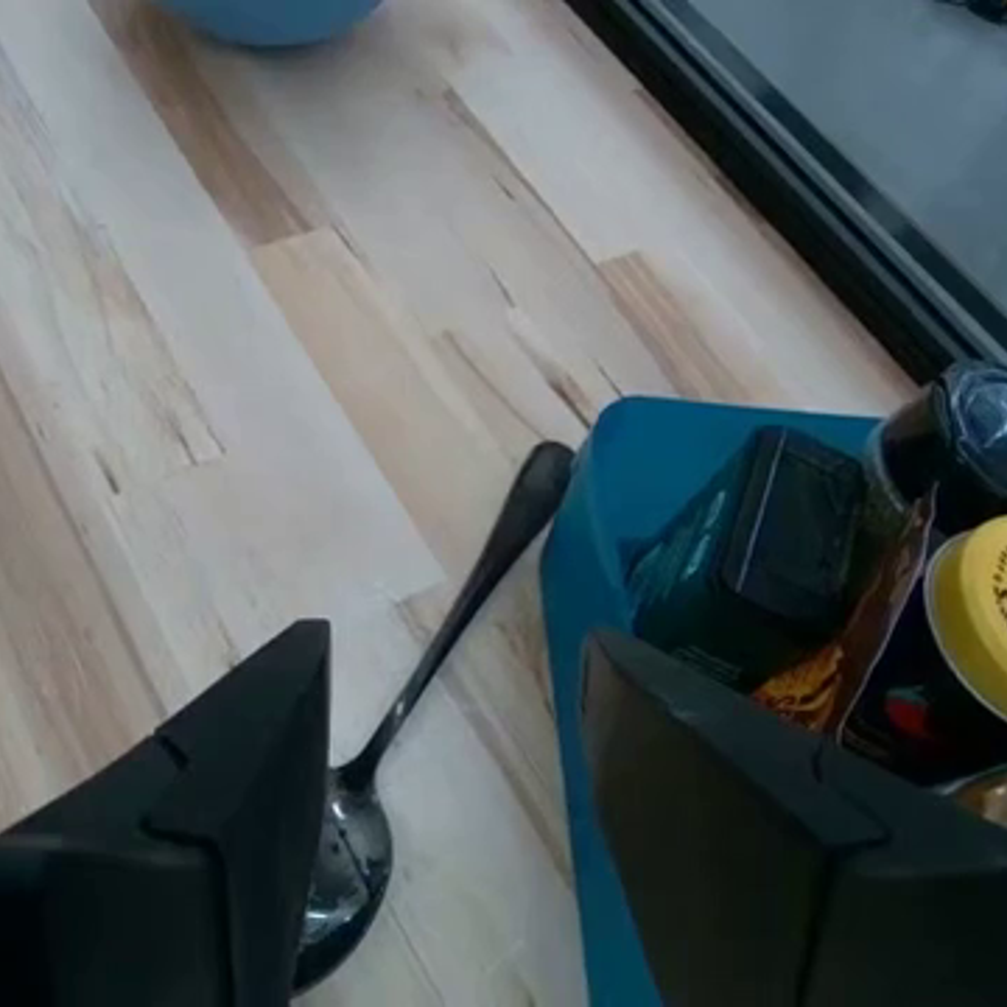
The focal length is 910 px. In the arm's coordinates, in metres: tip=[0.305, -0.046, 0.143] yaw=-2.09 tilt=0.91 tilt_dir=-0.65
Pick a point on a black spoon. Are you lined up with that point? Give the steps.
Black spoon: at (353, 868)
Going straight down, the gripper lands at: (317, 876)
Gap right in the image: about 0.007 m
Gap up in the image: about 0.000 m
Image right, in the arm's axes = (cos(yaw), sin(yaw)) = (cos(-2.09), sin(-2.09)) = (-0.496, -0.868)
Image up, in the arm's axes = (-sin(yaw), cos(yaw)) = (0.868, -0.496)
Move = gap right * image right + gap up * image up = 0.007 * (-0.496, -0.868) + 0.000 * (0.868, -0.496) = (-0.003, -0.006) m
Goal = tip + move = (0.305, -0.046) + (-0.003, -0.006) = (0.302, -0.052) m
Distance to move = sqrt((-0.003)^2 + (-0.006)^2) = 0.007 m
Lined up (within 0.02 m)? 0.007 < 0.02, so yes
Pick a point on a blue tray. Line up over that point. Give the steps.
Blue tray: at (664, 443)
Going straight down, the gripper lands at: (317, 876)
Gap right in the image: about 0.091 m
Gap up in the image: about 0.113 m
Image right, in the arm's axes = (cos(yaw), sin(yaw)) = (cos(-2.09), sin(-2.09)) = (-0.496, -0.868)
Image up, in the arm's axes = (-sin(yaw), cos(yaw)) = (0.868, -0.496)
Move = gap right * image right + gap up * image up = 0.091 * (-0.496, -0.868) + 0.113 * (0.868, -0.496) = (0.053, -0.135) m
Goal = tip + move = (0.305, -0.046) + (0.053, -0.135) = (0.358, -0.181) m
Distance to move = sqrt(0.053^2 + (-0.135)^2) = 0.145 m
Lined up to begin with (within 0.02 m)? 0.145 >= 0.02, so no
